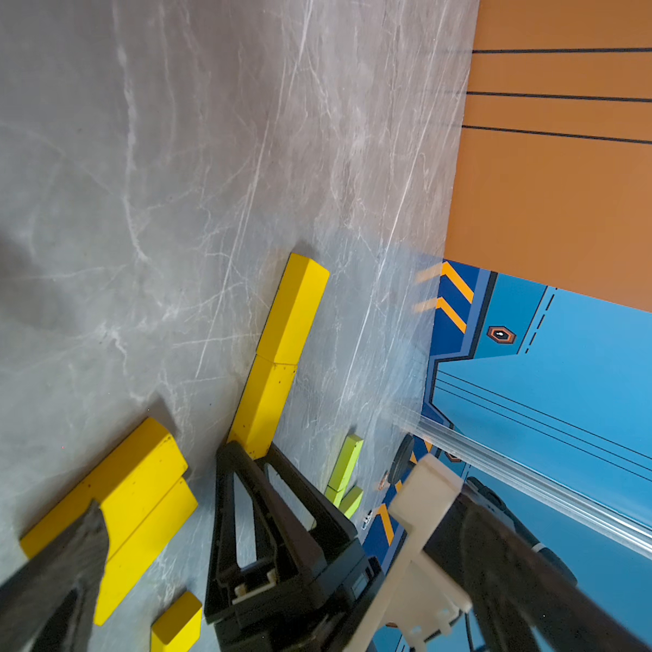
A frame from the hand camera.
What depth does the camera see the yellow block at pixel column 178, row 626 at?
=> 22.3 centimeters
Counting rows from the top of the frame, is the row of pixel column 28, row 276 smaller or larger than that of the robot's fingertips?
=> Smaller
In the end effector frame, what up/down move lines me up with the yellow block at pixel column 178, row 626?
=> Down by 16.8 centimeters
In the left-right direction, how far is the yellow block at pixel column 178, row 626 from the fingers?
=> Left by 6.7 centimeters
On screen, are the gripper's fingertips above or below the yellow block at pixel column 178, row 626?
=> Above
